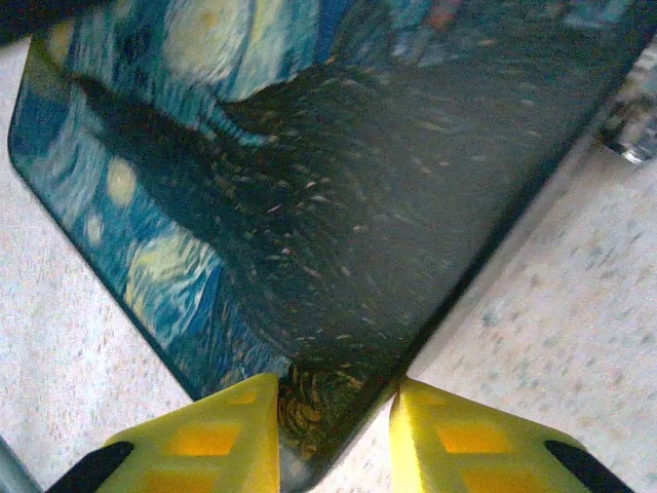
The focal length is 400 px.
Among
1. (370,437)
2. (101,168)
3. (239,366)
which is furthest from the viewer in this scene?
(370,437)

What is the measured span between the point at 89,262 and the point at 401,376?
0.354ft

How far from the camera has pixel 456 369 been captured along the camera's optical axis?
156 millimetres

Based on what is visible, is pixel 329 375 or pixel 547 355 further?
pixel 547 355

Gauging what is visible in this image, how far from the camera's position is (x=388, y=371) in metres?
0.08

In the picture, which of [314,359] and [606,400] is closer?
[314,359]

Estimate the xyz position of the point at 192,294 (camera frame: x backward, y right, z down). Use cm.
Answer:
(-10.4, -3.6, 1.1)

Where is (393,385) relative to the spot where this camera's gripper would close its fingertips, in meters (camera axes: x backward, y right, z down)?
(0.014, 0.011, -0.008)

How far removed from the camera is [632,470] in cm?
12.8

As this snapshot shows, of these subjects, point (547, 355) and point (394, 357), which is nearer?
point (394, 357)

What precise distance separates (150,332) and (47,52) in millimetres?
103

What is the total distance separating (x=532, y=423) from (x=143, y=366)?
0.815ft

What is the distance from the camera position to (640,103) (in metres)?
0.12

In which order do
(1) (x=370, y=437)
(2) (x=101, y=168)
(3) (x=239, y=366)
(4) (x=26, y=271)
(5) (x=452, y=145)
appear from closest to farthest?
(5) (x=452, y=145) → (3) (x=239, y=366) → (2) (x=101, y=168) → (1) (x=370, y=437) → (4) (x=26, y=271)

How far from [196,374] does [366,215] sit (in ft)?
0.21

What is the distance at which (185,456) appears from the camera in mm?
62

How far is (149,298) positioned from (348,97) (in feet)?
0.26

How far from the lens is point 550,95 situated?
6.6 cm

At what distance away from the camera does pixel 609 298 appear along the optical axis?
0.13m

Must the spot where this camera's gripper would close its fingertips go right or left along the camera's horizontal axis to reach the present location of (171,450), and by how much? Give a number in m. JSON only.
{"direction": "left", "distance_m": 0.027}

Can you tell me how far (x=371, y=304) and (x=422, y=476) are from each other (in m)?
0.03

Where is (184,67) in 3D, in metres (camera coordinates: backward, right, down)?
(-0.103, -0.038, -0.047)

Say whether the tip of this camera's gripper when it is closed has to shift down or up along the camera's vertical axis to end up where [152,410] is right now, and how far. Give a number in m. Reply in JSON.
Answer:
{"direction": "down", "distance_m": 0.067}

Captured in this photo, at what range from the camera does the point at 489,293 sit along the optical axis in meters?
0.15

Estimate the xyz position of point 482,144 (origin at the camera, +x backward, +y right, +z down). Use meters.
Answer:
(-0.071, 0.027, -0.019)

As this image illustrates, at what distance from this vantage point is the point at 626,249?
127mm

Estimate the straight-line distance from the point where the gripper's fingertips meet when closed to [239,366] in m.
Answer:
0.02
